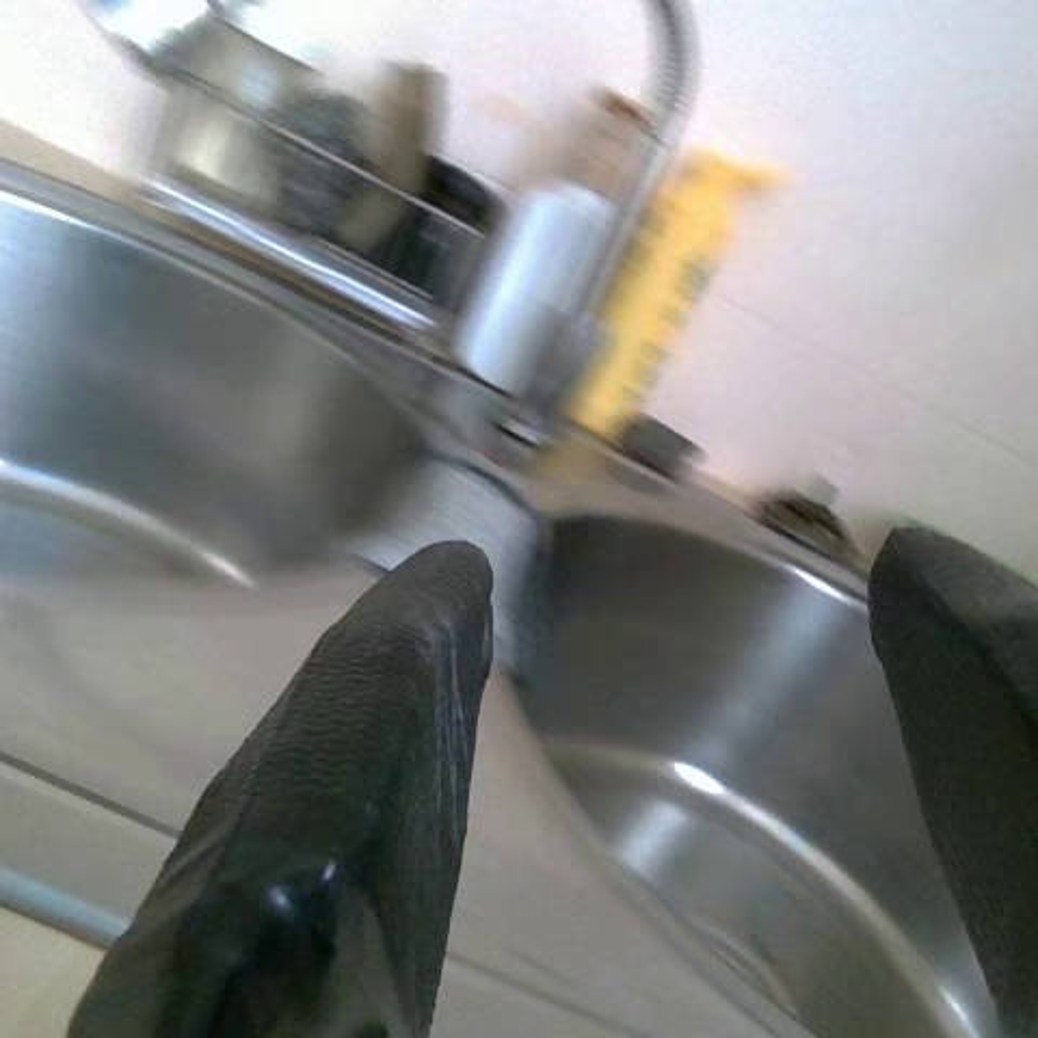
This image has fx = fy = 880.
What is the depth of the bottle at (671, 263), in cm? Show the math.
Actual span ≈ 18.4 cm
Opposite edges: (578, 419), (733, 162)
Span in the image = √((733 - 578)² + (419 - 162)²) = 300 px
Depth = focal length × actual span / span in the image = 880 × 18.4 / 300 = 54.0 cm
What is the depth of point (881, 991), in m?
0.485
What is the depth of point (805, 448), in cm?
61.5
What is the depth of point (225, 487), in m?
0.501
